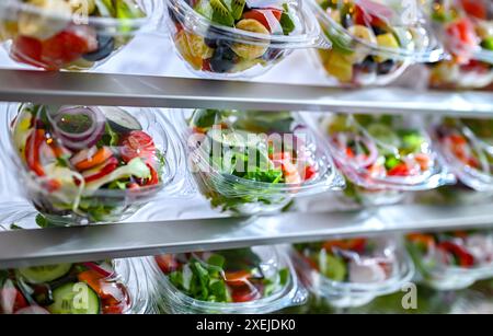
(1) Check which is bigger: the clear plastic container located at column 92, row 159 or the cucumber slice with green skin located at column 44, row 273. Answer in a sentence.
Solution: It's the clear plastic container.
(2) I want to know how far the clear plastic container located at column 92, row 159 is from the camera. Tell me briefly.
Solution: Depth: 30.9 inches.
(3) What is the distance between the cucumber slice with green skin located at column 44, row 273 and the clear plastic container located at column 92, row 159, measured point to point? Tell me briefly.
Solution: Around 4.9 inches.
